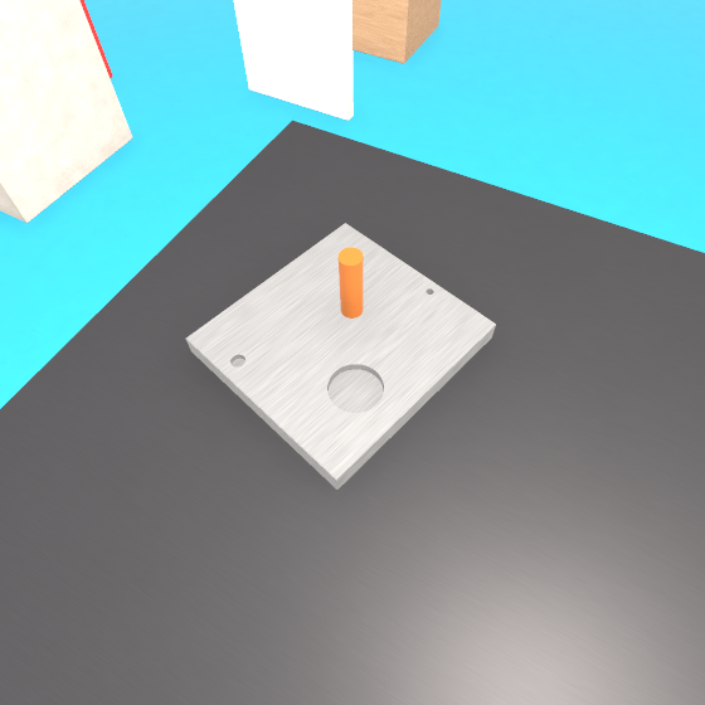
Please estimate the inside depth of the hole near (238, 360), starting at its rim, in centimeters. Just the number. 0.4
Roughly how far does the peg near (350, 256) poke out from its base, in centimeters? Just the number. 5.1
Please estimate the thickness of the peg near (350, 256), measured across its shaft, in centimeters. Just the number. 1.5
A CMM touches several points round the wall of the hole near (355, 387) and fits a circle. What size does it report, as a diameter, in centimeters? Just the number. 3.5
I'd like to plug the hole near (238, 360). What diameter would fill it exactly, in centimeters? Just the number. 1.0
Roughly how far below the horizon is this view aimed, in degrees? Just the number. 56
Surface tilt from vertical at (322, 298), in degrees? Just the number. 90
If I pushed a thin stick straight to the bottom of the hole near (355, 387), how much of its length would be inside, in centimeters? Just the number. 0.6
